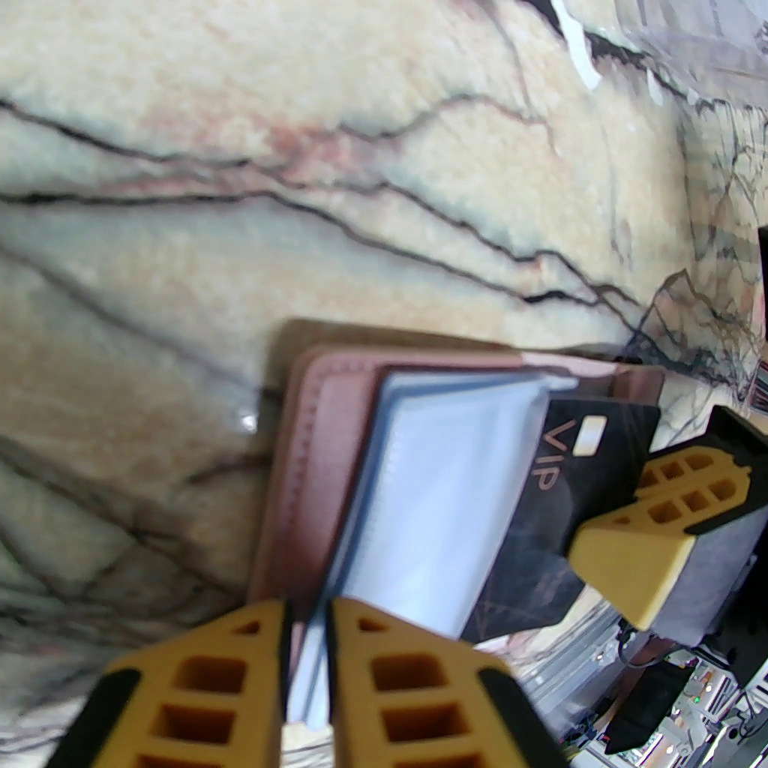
(1) How far past the fingertips, in the pointing direction, is the black credit card at pixel <549, 525> in cm? Tell me briefly.
Solution: 2.4 cm along the approach axis.
(2) If the jaws kept going straight ahead, would they pass within 4.8 cm of the black credit card at pixel <549, 525>? Yes or no?
Solution: no
